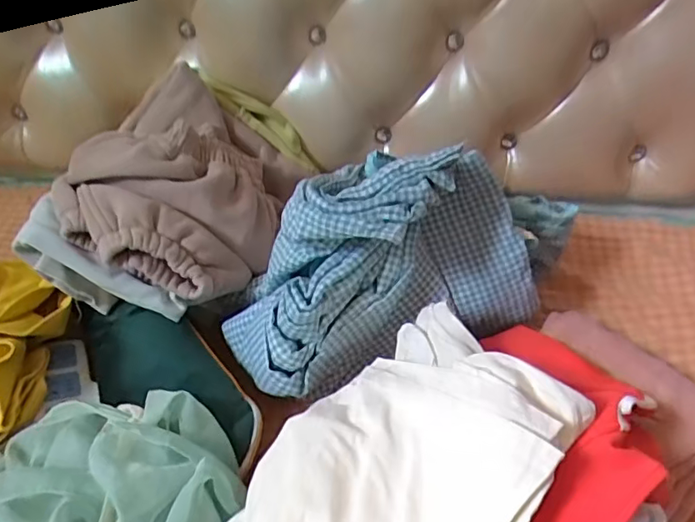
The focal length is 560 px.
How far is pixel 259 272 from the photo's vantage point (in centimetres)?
62.4

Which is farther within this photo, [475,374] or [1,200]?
[1,200]

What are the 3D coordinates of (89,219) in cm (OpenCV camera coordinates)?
(-25.1, -4.0, 54.0)

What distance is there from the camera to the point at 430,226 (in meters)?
0.59

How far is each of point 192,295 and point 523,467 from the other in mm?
348

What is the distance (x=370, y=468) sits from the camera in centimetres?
43.5

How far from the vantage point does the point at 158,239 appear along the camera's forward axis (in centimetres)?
54.7

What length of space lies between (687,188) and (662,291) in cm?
20.0

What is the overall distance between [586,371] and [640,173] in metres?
0.42

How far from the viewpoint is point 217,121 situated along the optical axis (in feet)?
2.22

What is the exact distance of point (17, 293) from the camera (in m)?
0.59

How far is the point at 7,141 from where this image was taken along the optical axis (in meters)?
0.82

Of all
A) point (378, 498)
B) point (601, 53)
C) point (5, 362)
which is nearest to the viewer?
point (378, 498)

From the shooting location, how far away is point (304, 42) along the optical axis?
2.325 feet

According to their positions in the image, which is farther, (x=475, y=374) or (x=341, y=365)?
(x=341, y=365)

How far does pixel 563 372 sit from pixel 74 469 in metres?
0.44

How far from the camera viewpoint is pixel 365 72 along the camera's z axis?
78.9 cm

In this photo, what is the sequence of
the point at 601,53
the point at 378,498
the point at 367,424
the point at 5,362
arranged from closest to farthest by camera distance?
the point at 378,498, the point at 367,424, the point at 5,362, the point at 601,53

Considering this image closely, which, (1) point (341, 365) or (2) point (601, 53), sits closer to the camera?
(1) point (341, 365)

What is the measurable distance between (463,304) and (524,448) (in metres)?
0.23

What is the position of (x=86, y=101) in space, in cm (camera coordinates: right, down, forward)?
(-35.6, -21.7, 75.6)

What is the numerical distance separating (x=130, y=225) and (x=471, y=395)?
35.3 cm

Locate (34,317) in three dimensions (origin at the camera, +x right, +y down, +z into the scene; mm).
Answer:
(-330, 59, 585)
